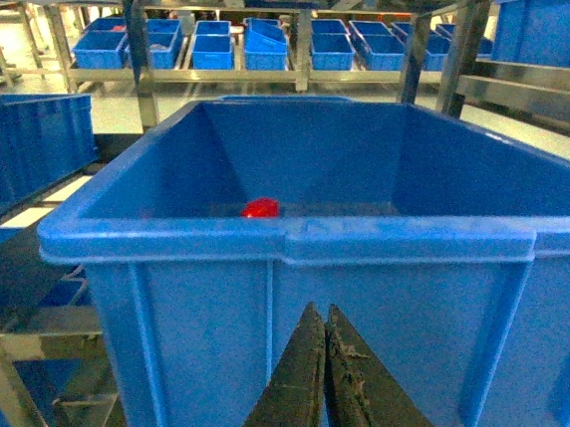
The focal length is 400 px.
Input: How far is point (50, 247) from where the picture was taken, in cm?
Output: about 18 centimeters
Input: What's the depth of the red block at pixel (259, 207) in this frame, in cm?
Output: about 60 centimeters
Input: Could you estimate how far point (198, 337) is from the camera, in cm?
Output: about 22 centimeters
Input: Compute the norm of the vector from point (266, 417) to the red block at pixel (259, 207). Use cm.
Output: about 54 centimeters
Input: Between point (564, 347) and point (37, 325), which is further from where the shot was taken?
Output: point (37, 325)
